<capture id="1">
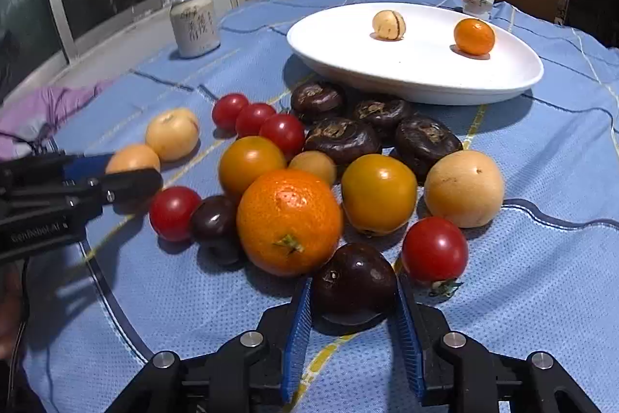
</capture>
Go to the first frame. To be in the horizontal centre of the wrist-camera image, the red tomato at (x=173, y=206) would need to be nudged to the right.
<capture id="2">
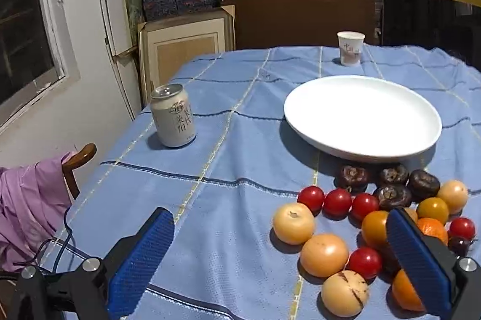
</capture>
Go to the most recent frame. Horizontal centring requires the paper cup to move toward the left.
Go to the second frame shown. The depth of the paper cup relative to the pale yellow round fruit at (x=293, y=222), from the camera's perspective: farther.
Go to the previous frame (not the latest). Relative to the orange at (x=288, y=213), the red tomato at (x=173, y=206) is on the left in the image.
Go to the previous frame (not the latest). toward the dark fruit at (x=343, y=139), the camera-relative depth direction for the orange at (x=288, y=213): farther
